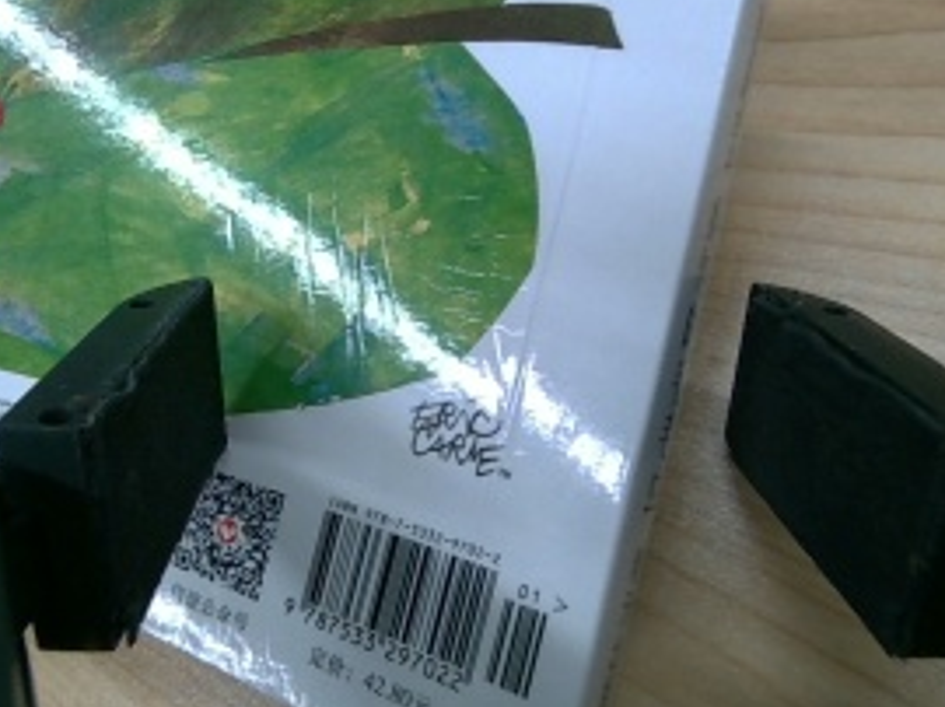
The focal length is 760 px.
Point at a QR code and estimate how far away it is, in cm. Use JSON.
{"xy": [222, 551], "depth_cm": 9.0}
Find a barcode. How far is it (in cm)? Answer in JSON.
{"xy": [386, 582], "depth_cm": 8.5}
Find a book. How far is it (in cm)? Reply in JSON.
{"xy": [47, 99], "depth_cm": 11.5}
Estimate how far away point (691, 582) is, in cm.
10.1
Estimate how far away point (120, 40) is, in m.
0.106
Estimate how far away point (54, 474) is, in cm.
6.2
